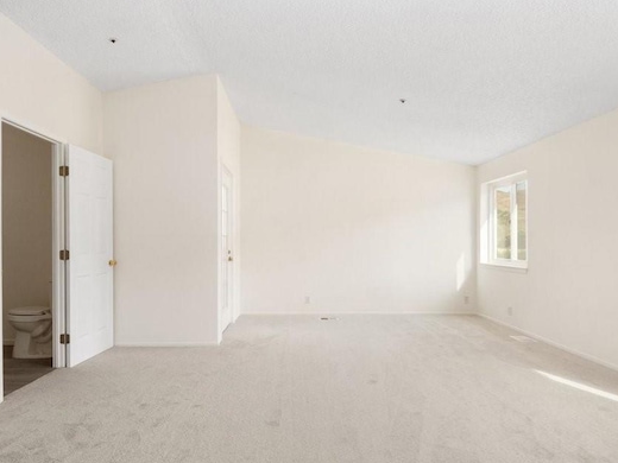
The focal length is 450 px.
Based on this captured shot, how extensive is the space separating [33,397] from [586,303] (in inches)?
194

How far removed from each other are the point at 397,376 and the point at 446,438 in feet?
3.92

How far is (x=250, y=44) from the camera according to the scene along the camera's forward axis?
4.00 m

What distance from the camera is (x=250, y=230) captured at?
7.07 m

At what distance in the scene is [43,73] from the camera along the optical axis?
3.68m

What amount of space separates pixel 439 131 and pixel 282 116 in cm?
210

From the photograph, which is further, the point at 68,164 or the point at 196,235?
the point at 196,235

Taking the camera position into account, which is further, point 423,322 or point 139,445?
point 423,322

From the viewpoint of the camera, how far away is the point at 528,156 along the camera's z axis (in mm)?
5657

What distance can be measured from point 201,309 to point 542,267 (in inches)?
154

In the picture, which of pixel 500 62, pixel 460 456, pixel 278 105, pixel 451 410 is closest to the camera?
pixel 460 456

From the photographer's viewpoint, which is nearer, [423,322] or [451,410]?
[451,410]

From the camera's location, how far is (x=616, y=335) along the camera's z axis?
4024 mm

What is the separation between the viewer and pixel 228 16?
350cm

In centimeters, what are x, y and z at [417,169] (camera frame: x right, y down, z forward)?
(175, -100, 731)

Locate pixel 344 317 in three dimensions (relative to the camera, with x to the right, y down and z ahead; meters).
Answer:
(0.53, 1.31, 6.76)

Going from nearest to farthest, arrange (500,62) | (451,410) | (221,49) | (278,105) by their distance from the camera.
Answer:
1. (451,410)
2. (500,62)
3. (221,49)
4. (278,105)

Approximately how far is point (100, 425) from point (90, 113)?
3.22 metres

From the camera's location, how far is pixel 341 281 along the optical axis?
23.3 ft

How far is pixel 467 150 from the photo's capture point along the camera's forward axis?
6382 mm

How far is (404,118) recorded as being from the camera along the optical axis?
5.44 metres

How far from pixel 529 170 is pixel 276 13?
3.84 meters

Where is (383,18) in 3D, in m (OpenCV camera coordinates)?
(0.51, -1.47, 3.17)
